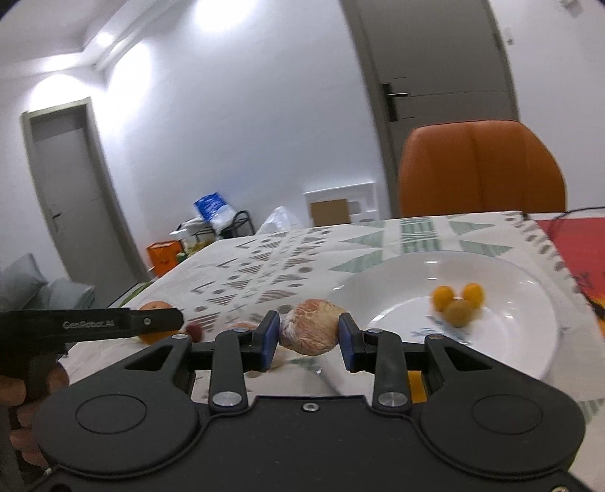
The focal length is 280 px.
(1) Report the depth value at point 168,322. Give it in mm. Return JSON.
Solution: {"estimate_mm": 171}
(2) Please tell me the depth of the white ceramic plate at 529,341 as seen from the camera. Give it in mm. Return JSON.
Solution: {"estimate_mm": 160}
(3) From where this photo was taken, how far away is point 424,185, in mm? Return JSON.
Solution: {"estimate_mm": 633}
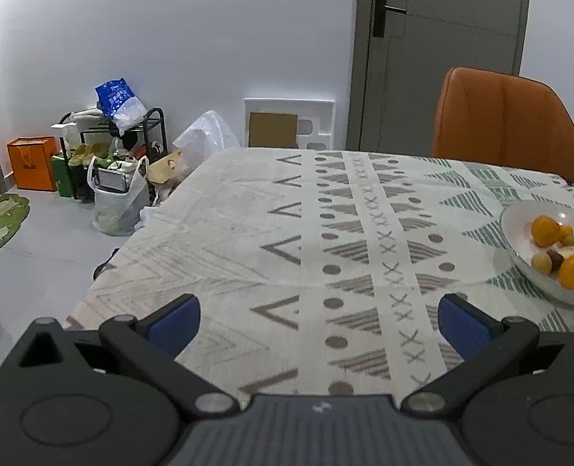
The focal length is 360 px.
(4) Report the depth value at the oranges at 545,230. Give it in mm. Return JSON.
Solution: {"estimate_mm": 362}
(5) Please tell me the depth of the tablecloth at 324,226 as seen from the camera. Give it in mm. Return JSON.
Solution: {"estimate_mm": 418}
(6) From where this photo was taken, how far away is the plate at 519,221, in mm? Return JSON.
Solution: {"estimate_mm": 390}
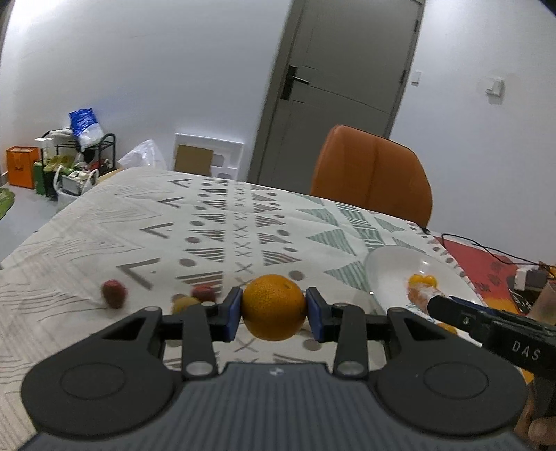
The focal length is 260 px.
(7) Report the depth value at point 346,333. Give it in mm. Return JSON.
Solution: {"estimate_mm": 79}
(8) Please tell me the depth of the patterned tablecloth at 209,222 as seen from the camera. Give it in mm. Return JSON.
Solution: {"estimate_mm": 362}
(9) From where this photo was taken, how far away is the round orange at 273,307, in mm? Return JSON.
Solution: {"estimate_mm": 123}
